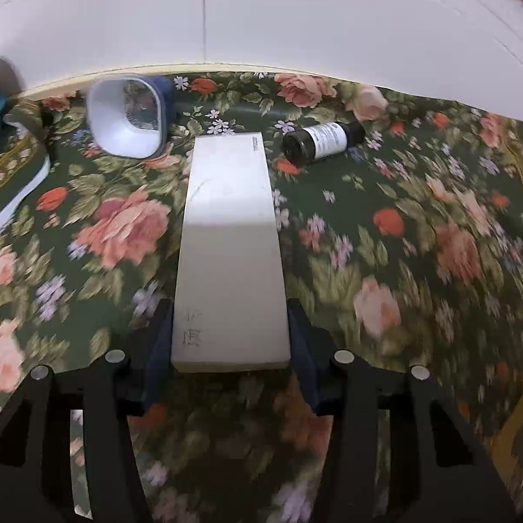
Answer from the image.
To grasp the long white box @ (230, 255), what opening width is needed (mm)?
Around 45 mm across.

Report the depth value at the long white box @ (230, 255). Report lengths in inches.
It's about 4.7 in away.

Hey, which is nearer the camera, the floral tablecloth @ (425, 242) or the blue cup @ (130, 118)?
Should be the floral tablecloth.

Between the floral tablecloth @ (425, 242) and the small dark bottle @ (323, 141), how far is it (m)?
roughly 0.106 m

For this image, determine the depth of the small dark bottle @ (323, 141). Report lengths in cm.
The camera is 17.3 cm from the small dark bottle @ (323, 141).

